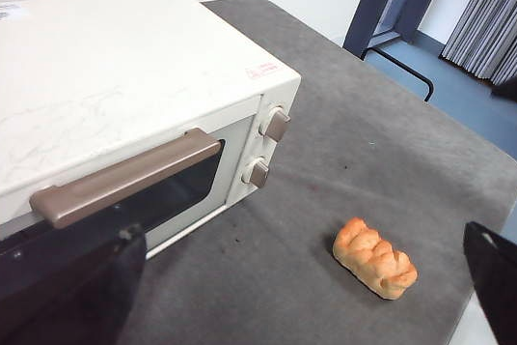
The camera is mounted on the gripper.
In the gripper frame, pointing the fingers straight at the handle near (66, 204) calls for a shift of 5.8 inches to the left and 2.5 inches down.
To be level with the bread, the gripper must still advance 12.8 inches.
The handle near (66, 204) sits 8.2 inches from the gripper's fingertips.
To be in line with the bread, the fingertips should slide 3.5 inches to the right.
